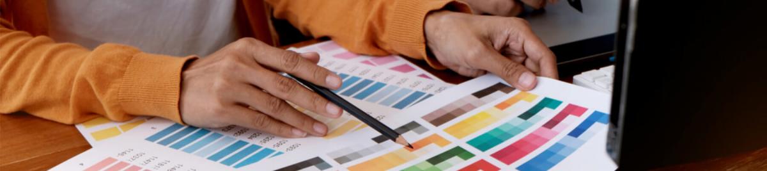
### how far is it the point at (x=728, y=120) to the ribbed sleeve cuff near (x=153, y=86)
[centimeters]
I get 62.4 cm.

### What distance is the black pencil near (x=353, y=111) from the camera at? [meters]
Depth: 1.104 m.

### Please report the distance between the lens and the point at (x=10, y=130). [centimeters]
119.2 cm from the camera.

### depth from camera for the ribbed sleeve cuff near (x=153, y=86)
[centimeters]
The camera is 118.3 cm from the ribbed sleeve cuff near (x=153, y=86).

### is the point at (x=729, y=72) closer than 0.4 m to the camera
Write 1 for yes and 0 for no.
0

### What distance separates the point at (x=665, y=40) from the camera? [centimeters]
Close to 79.4 cm.

